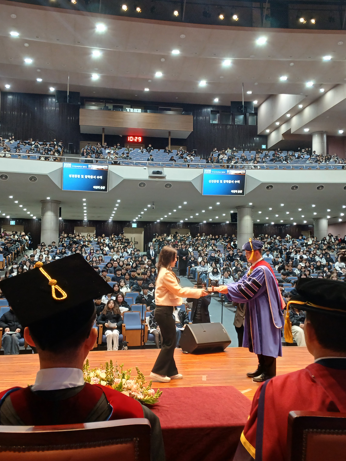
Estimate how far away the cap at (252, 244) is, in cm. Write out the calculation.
Endpoints: (243, 244), (262, 247)
Physical size ≈ 25.2 cm
Size in the image = √((262 - 243)² + (247 - 244)²) = 19 px
Focal length ≈ 460 px
Distance from the camera = focal length × physical size / size in the image = 460 × 25.2 / 19 = 610.1 cm
